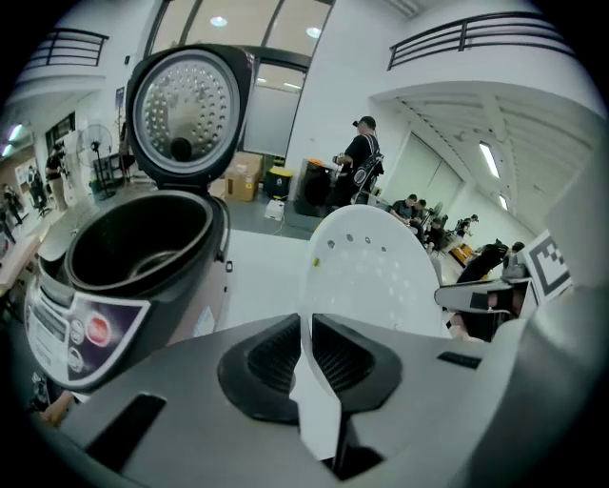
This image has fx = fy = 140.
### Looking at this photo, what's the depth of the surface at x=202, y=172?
In this image, the depth of the surface at x=202, y=172 is roughly 0.23 metres.

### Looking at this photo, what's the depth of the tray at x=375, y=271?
In this image, the depth of the tray at x=375, y=271 is roughly 0.17 metres.

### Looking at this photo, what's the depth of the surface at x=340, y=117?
In this image, the depth of the surface at x=340, y=117 is roughly 2.06 metres.

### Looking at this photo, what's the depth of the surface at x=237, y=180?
In this image, the depth of the surface at x=237, y=180 is roughly 2.02 metres.

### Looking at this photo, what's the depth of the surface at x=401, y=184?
In this image, the depth of the surface at x=401, y=184 is roughly 3.14 metres.

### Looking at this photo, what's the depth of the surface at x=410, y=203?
In this image, the depth of the surface at x=410, y=203 is roughly 2.47 metres.

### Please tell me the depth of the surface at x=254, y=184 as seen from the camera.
Measured from the camera, the surface at x=254, y=184 is 2.25 metres away.

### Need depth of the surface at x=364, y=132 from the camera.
From the viewpoint of this photo, the surface at x=364, y=132 is 1.26 metres away.

